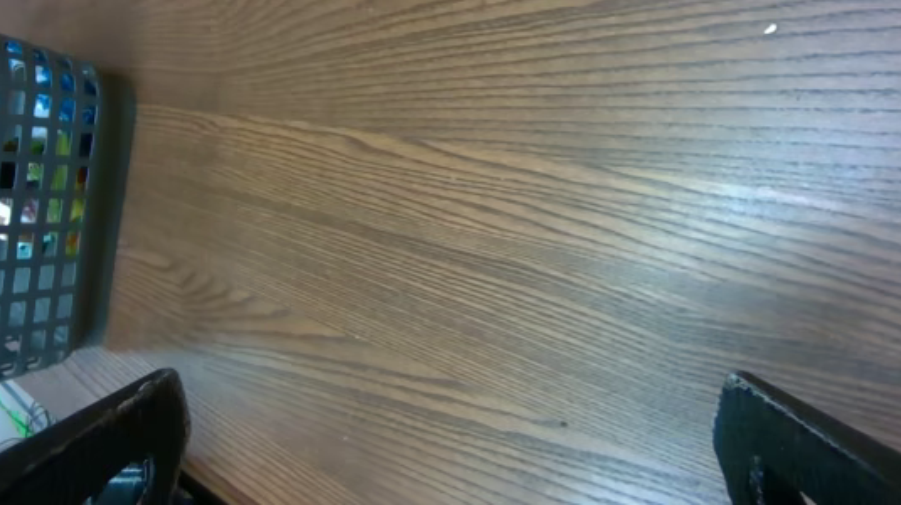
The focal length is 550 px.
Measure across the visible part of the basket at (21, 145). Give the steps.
True size ~ 35.7 cm
Opposite edges: (23, 42), (23, 372)
Apparent size = 372 - 42 = 330 px
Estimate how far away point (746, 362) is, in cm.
28.8
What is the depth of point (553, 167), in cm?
35.2
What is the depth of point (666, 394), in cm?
31.0
